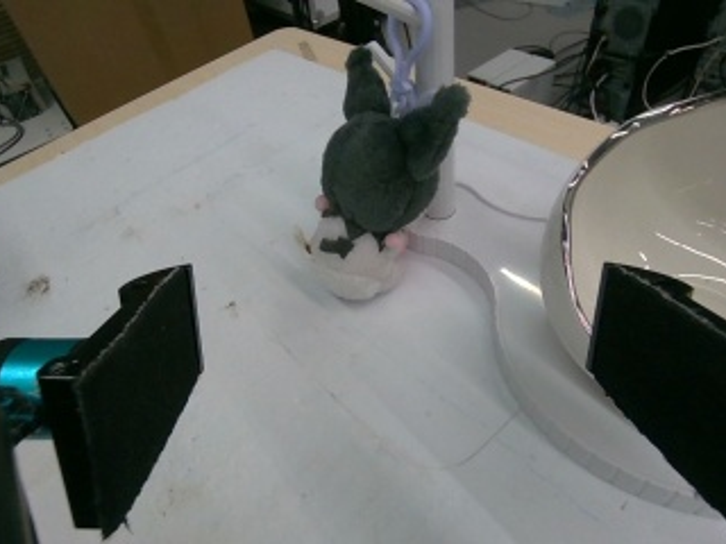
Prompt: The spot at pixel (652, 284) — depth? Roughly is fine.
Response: 9 centimetres

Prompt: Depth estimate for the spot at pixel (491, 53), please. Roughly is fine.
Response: 177 centimetres

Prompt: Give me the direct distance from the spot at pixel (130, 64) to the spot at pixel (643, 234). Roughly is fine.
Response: 187 centimetres

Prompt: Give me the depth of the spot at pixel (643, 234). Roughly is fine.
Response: 23 centimetres

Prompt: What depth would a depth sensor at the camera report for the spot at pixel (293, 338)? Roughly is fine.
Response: 28 centimetres

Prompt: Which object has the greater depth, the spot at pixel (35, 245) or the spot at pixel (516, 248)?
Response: the spot at pixel (35, 245)

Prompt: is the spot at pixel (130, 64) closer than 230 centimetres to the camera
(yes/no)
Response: yes

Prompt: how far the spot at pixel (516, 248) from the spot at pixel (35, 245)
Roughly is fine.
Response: 36 centimetres

